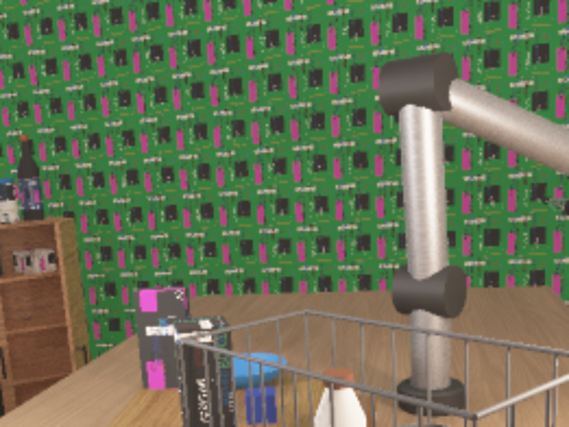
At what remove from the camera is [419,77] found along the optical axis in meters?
0.96

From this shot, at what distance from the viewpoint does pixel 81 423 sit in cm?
104.8

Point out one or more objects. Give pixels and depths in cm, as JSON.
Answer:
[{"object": "box", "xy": [199, 388], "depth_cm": 86.9}]

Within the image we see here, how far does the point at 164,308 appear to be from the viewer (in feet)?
3.93

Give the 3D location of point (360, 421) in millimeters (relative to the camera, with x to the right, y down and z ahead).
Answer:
(75, 203, 689)

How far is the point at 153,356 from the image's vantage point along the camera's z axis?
1.20 metres

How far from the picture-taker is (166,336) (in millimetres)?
1200

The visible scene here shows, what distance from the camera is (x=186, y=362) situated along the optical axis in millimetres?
864

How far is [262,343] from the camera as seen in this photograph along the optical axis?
1503mm

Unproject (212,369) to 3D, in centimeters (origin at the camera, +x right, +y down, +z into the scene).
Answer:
(-8.8, 19.3, 87.1)

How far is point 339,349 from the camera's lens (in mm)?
1413
